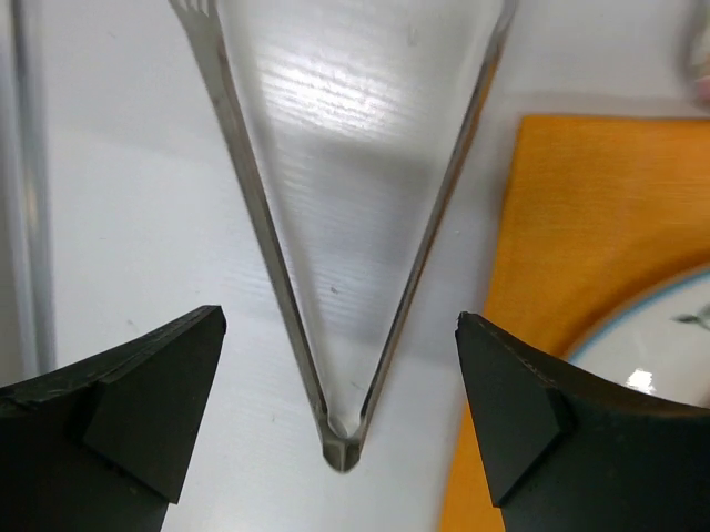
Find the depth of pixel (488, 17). The depth is 16.1 cm.
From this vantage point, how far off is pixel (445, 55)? I'd say 16.8 cm.
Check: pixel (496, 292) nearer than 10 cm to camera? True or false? False
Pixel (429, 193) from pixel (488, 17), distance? About 7.0 cm apart.
